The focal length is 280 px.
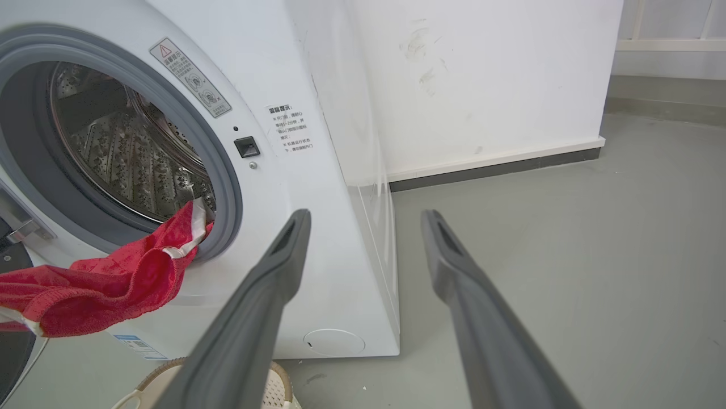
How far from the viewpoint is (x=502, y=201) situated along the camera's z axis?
33.81 inches

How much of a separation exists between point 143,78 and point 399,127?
731mm

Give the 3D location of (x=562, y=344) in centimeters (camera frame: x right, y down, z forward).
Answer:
(37.7, 27.1, 50.7)

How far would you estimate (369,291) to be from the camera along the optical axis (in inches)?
16.72

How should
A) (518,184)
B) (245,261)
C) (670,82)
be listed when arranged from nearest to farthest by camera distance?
(245,261) < (518,184) < (670,82)

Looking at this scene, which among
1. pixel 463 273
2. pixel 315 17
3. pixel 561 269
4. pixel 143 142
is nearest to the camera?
pixel 463 273

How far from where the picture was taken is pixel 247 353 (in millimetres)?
63

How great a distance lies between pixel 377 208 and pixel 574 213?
1.916ft

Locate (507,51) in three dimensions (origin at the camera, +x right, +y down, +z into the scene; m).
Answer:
(0.400, -0.403, 0.756)

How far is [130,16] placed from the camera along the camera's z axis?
247 millimetres

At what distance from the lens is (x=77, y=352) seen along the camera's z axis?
75.2 cm

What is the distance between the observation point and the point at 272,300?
0.251 ft

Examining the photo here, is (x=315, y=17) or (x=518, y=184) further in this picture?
(x=518, y=184)

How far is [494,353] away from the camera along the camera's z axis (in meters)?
0.062

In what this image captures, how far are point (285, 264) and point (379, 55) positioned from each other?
0.835 meters

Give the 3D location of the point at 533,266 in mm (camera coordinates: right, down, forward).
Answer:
(410, 159, 657)

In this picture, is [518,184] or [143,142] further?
[518,184]

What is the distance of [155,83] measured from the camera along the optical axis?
11.13 inches

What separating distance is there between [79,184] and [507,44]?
3.265ft

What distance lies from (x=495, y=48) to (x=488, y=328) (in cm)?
88.5

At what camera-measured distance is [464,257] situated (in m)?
0.089

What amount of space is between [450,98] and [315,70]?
0.680 metres

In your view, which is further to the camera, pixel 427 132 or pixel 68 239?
pixel 427 132
